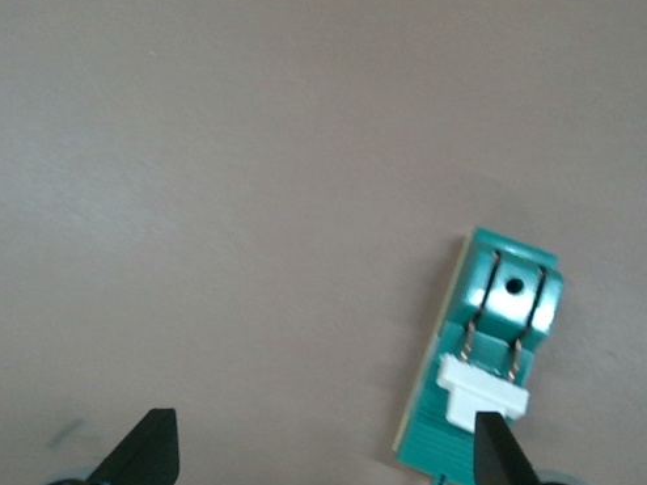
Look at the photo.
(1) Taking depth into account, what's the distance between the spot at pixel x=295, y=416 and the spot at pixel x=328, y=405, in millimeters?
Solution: roughly 17 mm
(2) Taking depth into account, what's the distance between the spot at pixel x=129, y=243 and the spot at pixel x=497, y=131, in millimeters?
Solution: roughly 217 mm
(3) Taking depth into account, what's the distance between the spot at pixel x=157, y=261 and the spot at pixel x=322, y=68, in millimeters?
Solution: roughly 147 mm
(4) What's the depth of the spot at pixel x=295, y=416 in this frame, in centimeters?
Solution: About 25.7 cm.
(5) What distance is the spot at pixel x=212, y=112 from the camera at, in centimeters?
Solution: Around 30.3 cm.
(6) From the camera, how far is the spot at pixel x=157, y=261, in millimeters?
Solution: The spot at pixel x=157, y=261 sits about 282 mm away.
